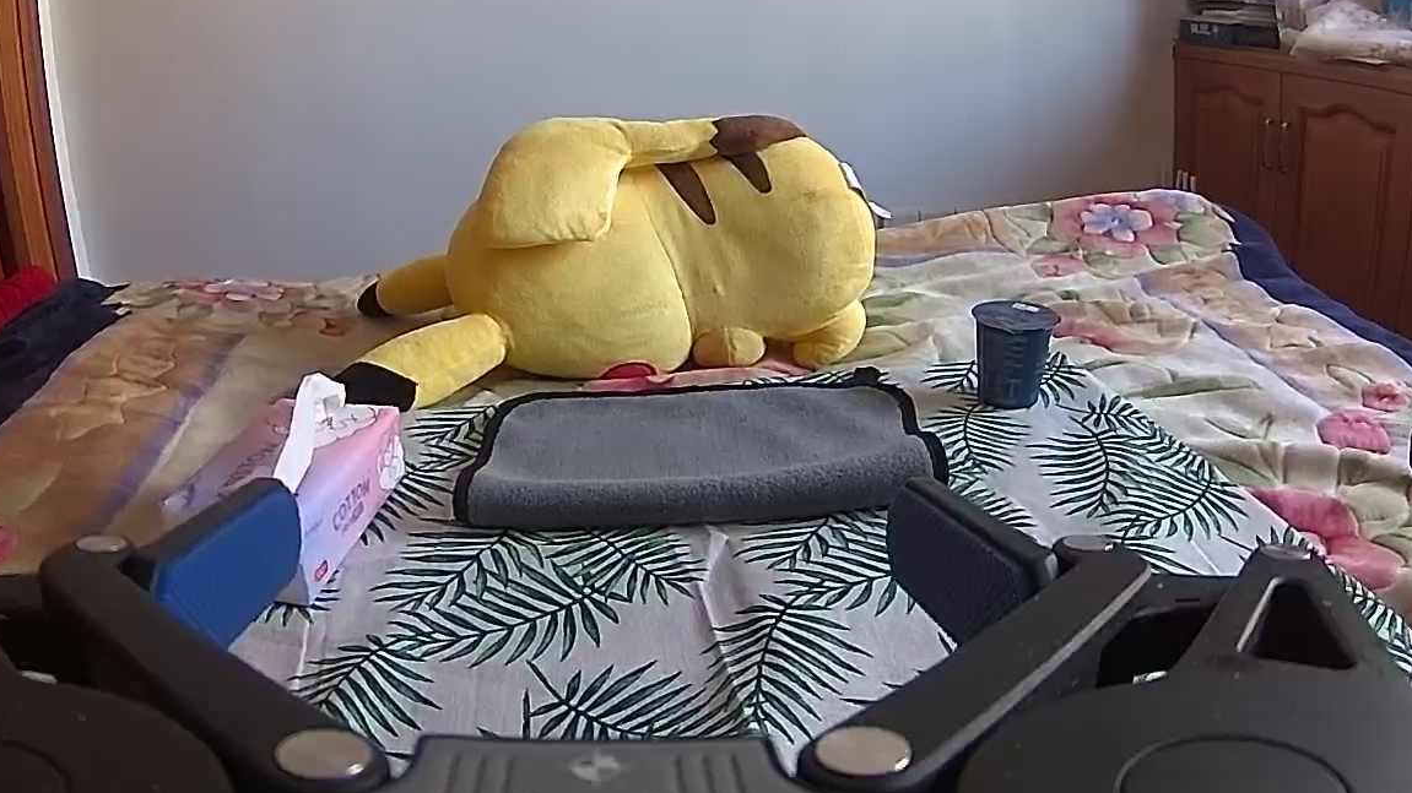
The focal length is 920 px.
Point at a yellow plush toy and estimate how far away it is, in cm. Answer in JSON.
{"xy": [666, 267], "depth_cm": 79.7}
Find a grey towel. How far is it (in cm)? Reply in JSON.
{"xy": [697, 454], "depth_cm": 59.5}
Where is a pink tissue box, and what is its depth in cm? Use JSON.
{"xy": [329, 488], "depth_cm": 48.6}
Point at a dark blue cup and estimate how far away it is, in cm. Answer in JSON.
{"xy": [1010, 353], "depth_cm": 62.2}
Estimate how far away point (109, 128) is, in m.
1.794
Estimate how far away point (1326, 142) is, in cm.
129.2
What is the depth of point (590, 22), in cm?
176.5
